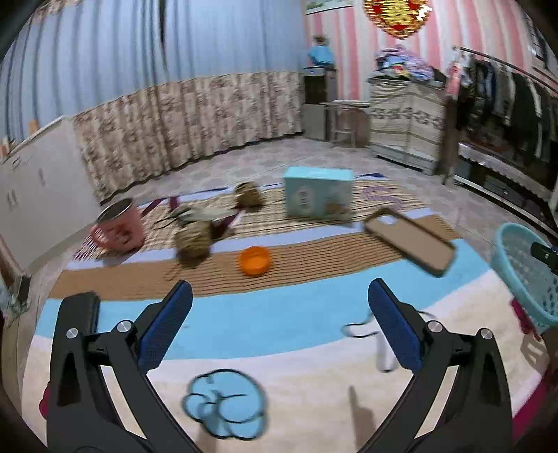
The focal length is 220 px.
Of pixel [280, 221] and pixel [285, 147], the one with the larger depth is pixel [285, 147].
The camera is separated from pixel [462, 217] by 1.10 m.
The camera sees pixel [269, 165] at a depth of 1.97 m.
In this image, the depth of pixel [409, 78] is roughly 1.35 m.
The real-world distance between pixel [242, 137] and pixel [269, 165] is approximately 0.82 m.
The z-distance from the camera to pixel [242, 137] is 2.50 m.
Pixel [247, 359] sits 0.16 m from the camera.
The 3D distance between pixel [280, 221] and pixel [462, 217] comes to 1.49 m.
